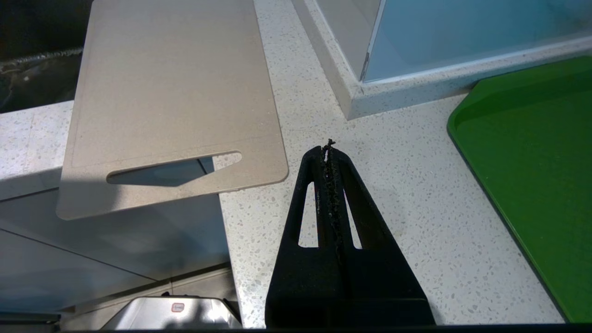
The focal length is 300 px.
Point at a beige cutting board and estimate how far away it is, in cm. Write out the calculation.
Pixel: (171, 83)
Edge pixels: (72, 112), (269, 76)
Size in pixels = √((269 - 72)² + (112 - 76)²) = 200 px
Actual size ≈ 24.9 cm
Distance from the camera = focal length · actual size / size in pixels = 300 · 24.9 / 200 = 37.4 cm
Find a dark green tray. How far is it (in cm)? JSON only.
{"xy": [532, 161], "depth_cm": 34.4}
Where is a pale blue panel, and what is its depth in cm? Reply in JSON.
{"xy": [463, 32], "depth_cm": 31.1}
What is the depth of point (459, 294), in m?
0.27
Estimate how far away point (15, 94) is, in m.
0.69
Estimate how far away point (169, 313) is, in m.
0.80
